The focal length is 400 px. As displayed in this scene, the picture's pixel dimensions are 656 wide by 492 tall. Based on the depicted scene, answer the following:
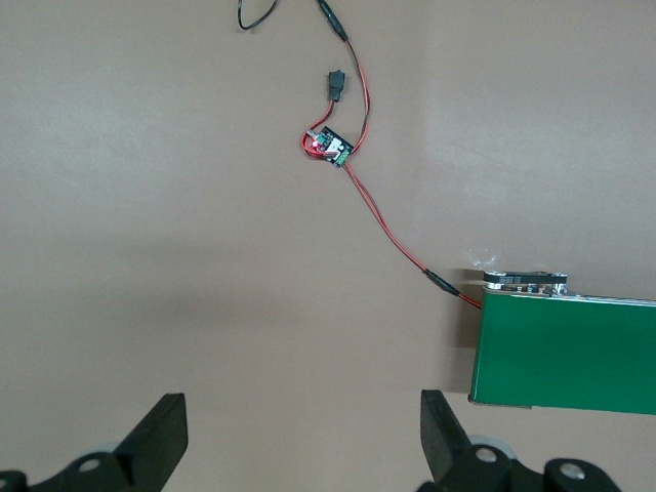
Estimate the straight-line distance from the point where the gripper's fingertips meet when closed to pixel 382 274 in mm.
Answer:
419

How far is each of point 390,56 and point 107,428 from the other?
69.0cm

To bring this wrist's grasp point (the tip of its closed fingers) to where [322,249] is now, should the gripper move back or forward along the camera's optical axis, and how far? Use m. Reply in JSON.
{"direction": "forward", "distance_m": 0.405}

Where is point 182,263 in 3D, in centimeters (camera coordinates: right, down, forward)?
(-21.4, 1.9, 57.3)

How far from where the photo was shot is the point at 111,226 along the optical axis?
0.566 m

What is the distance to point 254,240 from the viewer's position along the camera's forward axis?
0.568 m

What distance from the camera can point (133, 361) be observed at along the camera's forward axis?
1.948 ft

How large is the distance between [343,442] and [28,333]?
50.3 centimetres

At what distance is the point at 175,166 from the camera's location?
55.3 centimetres

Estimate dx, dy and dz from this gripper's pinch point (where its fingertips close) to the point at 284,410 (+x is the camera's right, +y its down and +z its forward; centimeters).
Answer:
(-6.1, 18.2, 44.0)

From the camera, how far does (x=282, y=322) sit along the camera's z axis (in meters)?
0.585

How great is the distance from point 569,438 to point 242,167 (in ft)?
2.099

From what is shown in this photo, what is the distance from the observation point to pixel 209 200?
56.0cm

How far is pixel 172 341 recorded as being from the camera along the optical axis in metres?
0.589

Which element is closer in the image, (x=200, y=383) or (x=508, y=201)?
(x=508, y=201)

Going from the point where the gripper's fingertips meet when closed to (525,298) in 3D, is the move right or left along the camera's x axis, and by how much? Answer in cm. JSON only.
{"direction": "right", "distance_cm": 26.0}

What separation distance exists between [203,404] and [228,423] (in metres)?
0.048

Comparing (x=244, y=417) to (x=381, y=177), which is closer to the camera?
(x=381, y=177)

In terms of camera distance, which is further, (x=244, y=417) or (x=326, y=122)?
(x=244, y=417)

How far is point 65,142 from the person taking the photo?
54.9cm

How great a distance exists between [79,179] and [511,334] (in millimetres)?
629

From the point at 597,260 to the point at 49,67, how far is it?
0.811m

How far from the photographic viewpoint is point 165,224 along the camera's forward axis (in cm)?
56.5

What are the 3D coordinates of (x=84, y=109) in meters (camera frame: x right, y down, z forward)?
(-0.340, -0.195, 0.543)

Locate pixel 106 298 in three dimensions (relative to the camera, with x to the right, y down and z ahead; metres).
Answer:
(-0.331, 0.071, 0.580)
